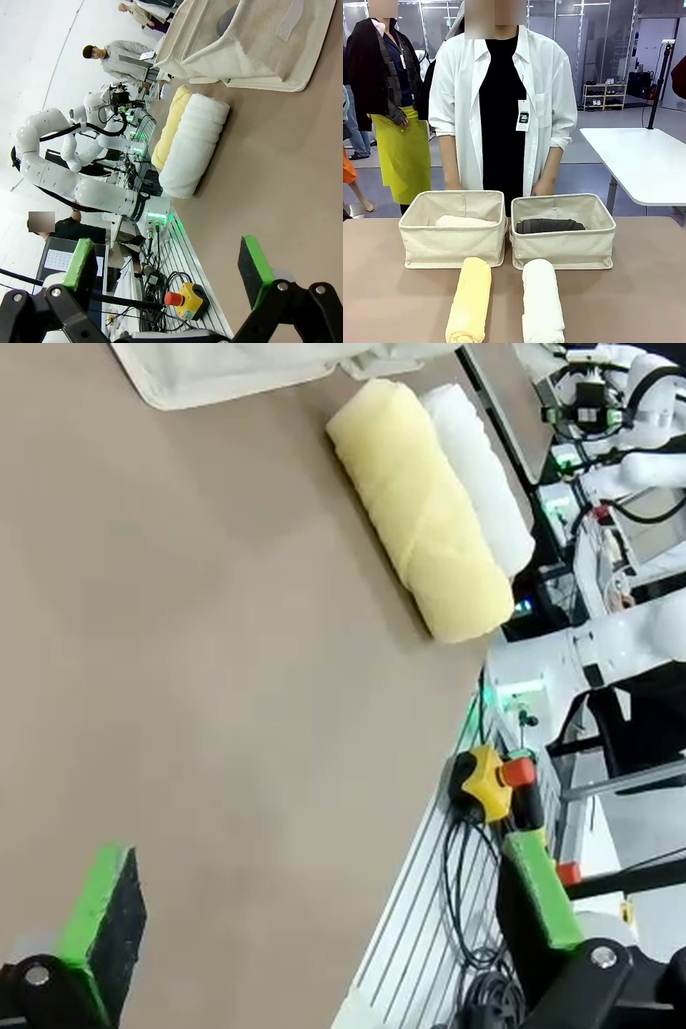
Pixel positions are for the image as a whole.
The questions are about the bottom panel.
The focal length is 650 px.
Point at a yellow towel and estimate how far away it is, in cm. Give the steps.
Location: (423, 505)
Edges: (360, 390), (483, 635)
Size in pixels = √((483 - 360)² + (635 - 390)²) = 274 px
Real size ≈ 21.9 cm
Distance from the camera = focal length × real size / size in pixels = 650 × 21.9 / 274 = 52.0 cm
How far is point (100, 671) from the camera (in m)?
0.266
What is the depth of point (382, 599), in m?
0.496
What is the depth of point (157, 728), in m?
0.283
